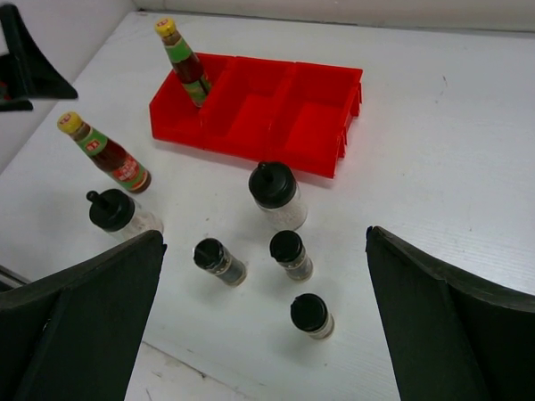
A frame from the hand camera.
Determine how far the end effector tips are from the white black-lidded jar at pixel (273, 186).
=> About 309 mm.
